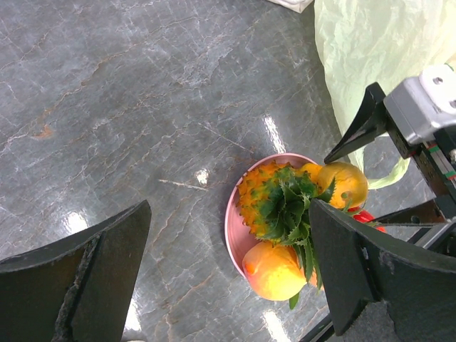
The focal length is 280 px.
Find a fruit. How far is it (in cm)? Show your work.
Pixel: (274, 274)
Endpoints: (260, 243), (287, 298)
Apparent size = sqrt((287 - 260)^2 + (298 - 243)^2) = 61 px
Real size: about 7.4 cm
Distance = focal length * real size / apparent size = 280 * 7.4 / 61 = 34.0 cm
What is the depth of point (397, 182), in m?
0.546
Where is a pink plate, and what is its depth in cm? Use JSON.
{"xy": [239, 241], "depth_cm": 38.8}
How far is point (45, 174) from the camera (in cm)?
30.6
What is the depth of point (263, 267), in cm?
33.7
